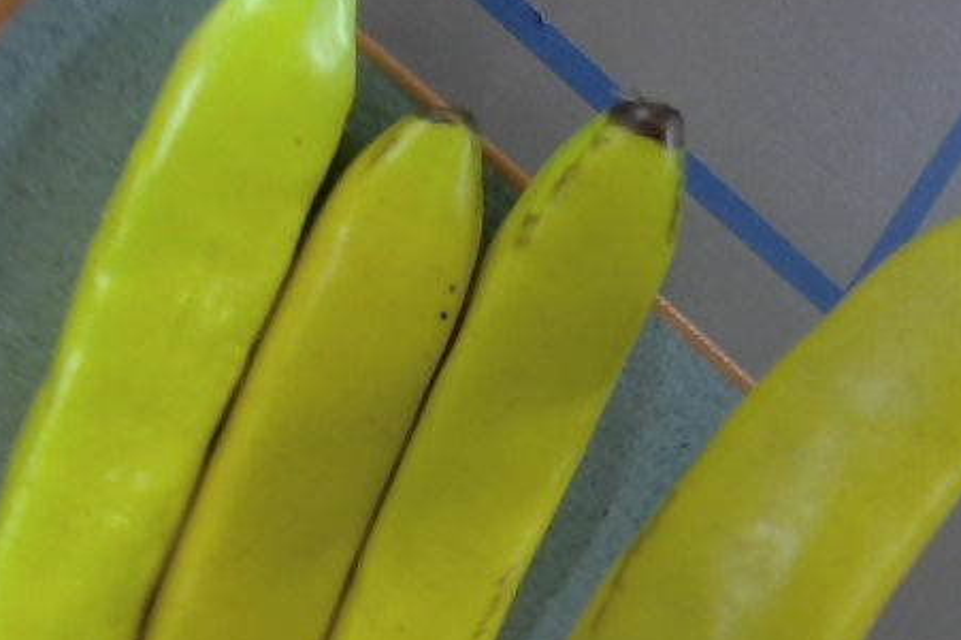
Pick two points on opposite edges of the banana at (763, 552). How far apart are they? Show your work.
True size ≈ 3.0 cm
Edges: (668, 501), (876, 613)
Size in pixels = √((876 - 668)² + (613 - 501)²) = 236 px
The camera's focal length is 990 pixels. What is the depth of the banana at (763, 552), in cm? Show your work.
Depth = focal length · true size / size in pixels = 990 · 3.0 / 236 = 12.6 cm
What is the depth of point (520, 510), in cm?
21.2
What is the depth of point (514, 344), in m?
0.201
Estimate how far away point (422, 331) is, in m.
0.198
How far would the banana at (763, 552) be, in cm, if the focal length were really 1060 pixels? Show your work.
Depth = focal length · true size / size in pixels = 1060 · 3.0 / 236 = 13.5 cm
